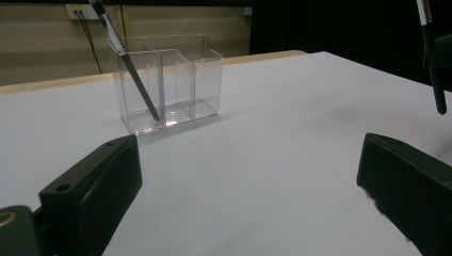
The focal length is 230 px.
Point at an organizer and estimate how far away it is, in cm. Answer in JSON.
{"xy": [178, 65], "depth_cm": 26.4}
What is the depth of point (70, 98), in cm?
34.4
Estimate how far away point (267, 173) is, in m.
0.249
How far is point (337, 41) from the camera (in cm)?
121.6
